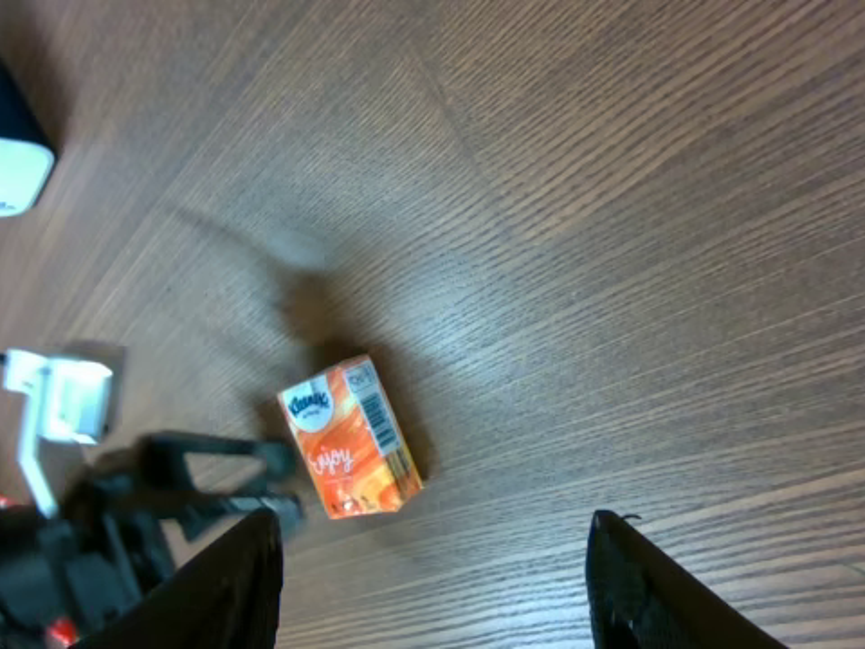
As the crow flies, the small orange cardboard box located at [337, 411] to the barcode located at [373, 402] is 0.7 in.
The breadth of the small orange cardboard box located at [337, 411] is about 2.1 in.
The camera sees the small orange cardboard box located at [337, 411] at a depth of 11.1 in.
